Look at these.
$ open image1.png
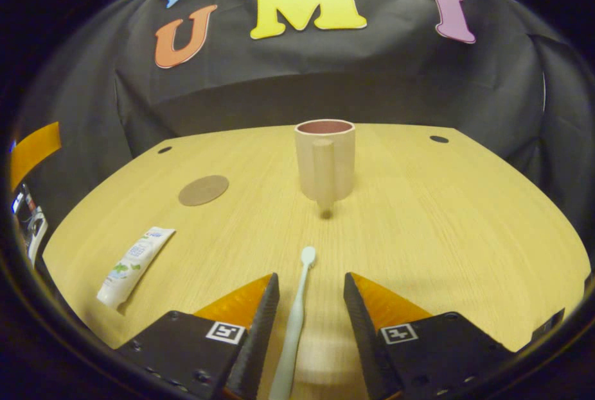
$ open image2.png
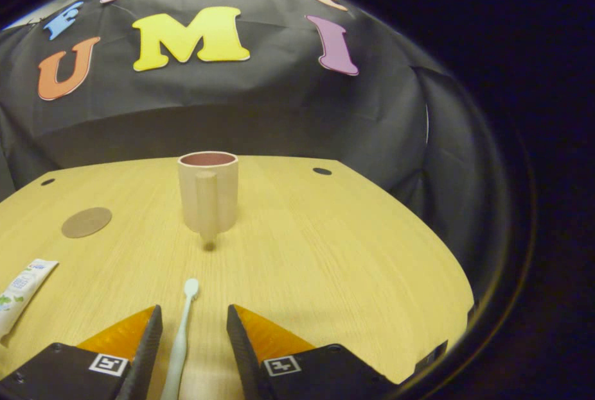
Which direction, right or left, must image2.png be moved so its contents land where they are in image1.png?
right
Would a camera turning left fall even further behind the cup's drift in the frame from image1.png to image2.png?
no
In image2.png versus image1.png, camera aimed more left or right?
right
